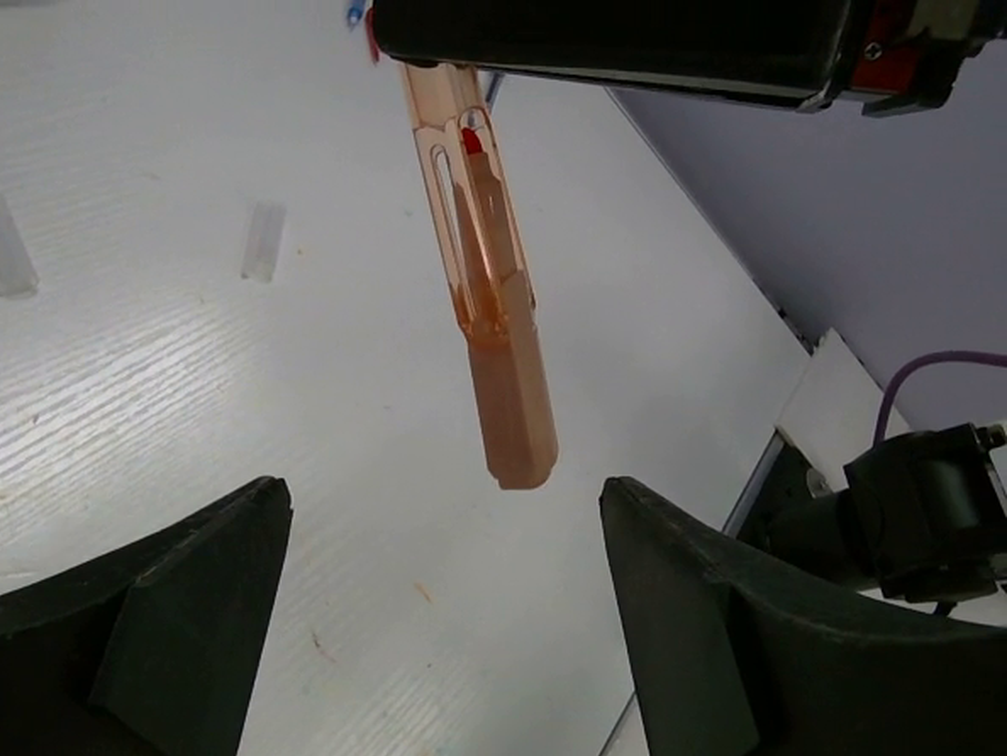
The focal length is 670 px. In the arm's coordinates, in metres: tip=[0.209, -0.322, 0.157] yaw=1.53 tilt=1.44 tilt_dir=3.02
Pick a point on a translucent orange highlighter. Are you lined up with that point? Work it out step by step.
Translucent orange highlighter: at (451, 122)
Where the gripper would land if lowered straight down: (258, 620)
Offset right in the picture ≈ -0.027 m (measured in the arm's xy plane; from this camera angle, the point appears right of the landing spot)
Offset up in the picture ≈ 0.051 m
Picture right, in the arm's axes = (cos(yaw), sin(yaw)) = (cos(1.53), sin(1.53)) = (0.041, 0.999)
Picture up, in the arm's axes = (-sin(yaw), cos(yaw)) = (-0.999, 0.041)
Move = offset right × picture right + offset up × picture up = -0.027 × (0.041, 0.999) + 0.051 × (-0.999, 0.041) = (-0.052, -0.025) m
Target = tip + move = (0.209, -0.322) + (-0.052, -0.025) = (0.157, -0.347) m
Length of the move = √((-0.052)² + (-0.025)²) = 0.058 m
Lined up (within 0.02 m)? 0.058 ≥ 0.02, so no
